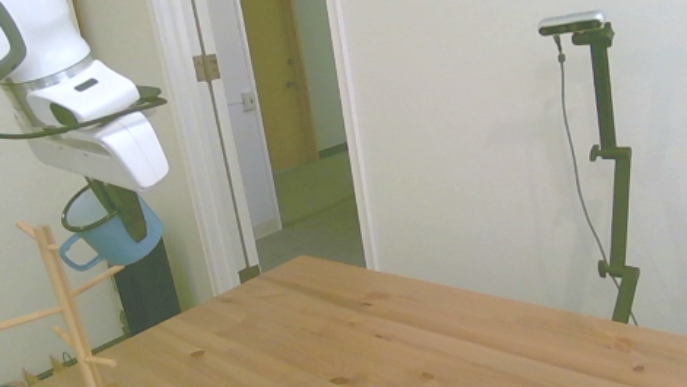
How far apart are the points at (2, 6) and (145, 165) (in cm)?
17.5
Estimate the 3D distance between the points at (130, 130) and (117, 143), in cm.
1.8
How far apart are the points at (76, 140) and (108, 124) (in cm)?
7.8
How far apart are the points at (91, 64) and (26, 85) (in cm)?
6.0
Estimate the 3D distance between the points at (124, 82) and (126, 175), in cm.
9.2
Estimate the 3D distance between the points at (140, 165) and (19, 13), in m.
0.163
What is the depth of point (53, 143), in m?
0.624
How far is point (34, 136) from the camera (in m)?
0.640
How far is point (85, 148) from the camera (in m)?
0.589
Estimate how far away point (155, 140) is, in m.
0.574
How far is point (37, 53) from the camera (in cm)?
52.1
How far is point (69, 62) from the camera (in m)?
0.542
